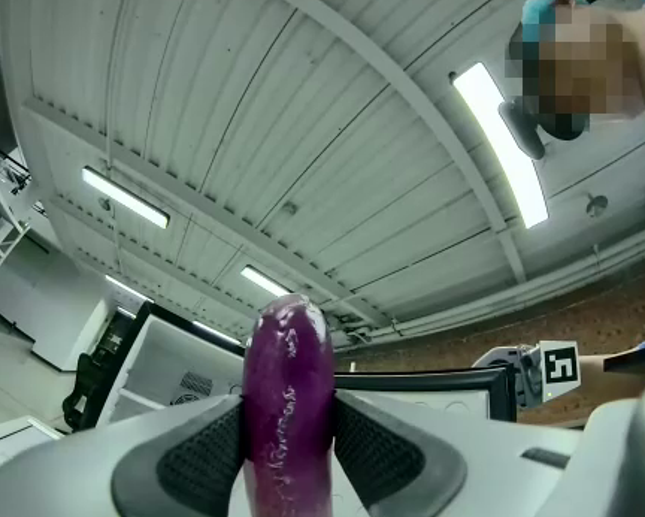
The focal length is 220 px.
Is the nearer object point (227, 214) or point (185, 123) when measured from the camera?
point (185, 123)

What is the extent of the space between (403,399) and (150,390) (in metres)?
0.589

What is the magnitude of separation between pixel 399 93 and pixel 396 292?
7.403 ft

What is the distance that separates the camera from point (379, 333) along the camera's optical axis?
3.049 metres

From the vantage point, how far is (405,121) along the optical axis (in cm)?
148.1

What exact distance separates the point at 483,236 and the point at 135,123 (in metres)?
3.517

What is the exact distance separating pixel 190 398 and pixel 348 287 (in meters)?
2.676

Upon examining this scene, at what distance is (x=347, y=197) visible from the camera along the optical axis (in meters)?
2.040

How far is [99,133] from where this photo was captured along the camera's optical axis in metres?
1.601

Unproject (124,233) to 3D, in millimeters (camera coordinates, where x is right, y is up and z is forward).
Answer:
(-3228, 506, 2897)

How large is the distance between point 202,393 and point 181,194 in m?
2.188

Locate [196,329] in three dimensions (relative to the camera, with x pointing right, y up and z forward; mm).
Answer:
(-256, -143, 399)

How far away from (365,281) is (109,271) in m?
5.335

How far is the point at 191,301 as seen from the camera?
4.188 meters

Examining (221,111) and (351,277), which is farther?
(351,277)

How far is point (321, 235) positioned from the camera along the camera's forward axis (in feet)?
7.946

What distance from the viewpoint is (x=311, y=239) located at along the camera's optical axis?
2.493 m

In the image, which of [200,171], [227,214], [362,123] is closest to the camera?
[362,123]

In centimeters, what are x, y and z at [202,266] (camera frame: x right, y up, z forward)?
(-191.2, -10.2, 328.1)

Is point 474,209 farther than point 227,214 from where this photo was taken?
No

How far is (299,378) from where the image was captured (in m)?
0.089

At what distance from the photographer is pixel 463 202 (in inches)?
72.71

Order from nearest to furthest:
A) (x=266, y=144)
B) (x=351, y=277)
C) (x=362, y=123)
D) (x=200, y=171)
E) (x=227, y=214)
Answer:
(x=362, y=123), (x=266, y=144), (x=200, y=171), (x=227, y=214), (x=351, y=277)
